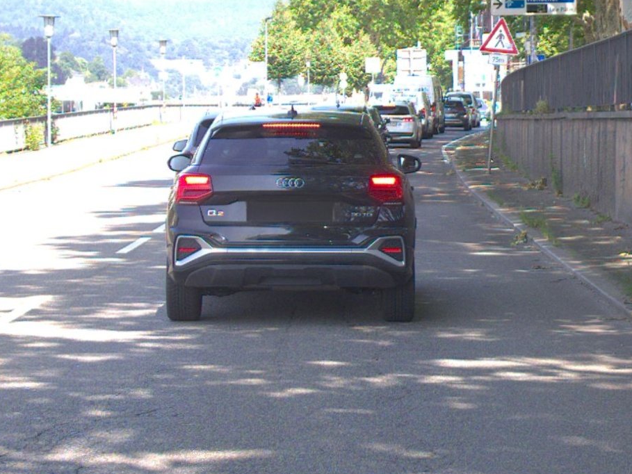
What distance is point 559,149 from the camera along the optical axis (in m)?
43.3

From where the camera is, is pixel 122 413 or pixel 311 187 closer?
pixel 122 413

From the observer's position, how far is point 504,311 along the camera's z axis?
1800cm

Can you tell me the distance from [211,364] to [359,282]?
93.9 inches

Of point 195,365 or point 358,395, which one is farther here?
point 195,365

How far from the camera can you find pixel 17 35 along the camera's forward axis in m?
73.3

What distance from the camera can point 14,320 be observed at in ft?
55.7

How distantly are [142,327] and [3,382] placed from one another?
3.40m

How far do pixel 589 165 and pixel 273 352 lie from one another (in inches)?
880

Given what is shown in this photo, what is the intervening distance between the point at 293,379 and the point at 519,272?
8.95 meters

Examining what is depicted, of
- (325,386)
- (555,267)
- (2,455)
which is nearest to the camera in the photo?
(2,455)

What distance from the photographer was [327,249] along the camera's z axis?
638 inches

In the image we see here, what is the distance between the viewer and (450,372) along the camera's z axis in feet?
45.7

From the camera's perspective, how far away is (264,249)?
16259 millimetres

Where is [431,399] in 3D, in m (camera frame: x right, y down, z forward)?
(0.61, 0.85, 12.60)

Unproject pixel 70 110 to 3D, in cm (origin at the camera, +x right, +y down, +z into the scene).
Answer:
(-809, -414, 7856)

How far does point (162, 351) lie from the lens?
49.1 feet

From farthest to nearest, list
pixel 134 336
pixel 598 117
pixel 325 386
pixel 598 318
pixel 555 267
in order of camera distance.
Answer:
pixel 598 117, pixel 555 267, pixel 598 318, pixel 134 336, pixel 325 386

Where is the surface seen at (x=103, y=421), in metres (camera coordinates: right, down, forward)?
(-1.04, 0.90, 11.78)

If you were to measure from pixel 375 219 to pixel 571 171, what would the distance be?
24239mm

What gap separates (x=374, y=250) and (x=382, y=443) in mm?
5240

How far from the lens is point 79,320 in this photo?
668 inches
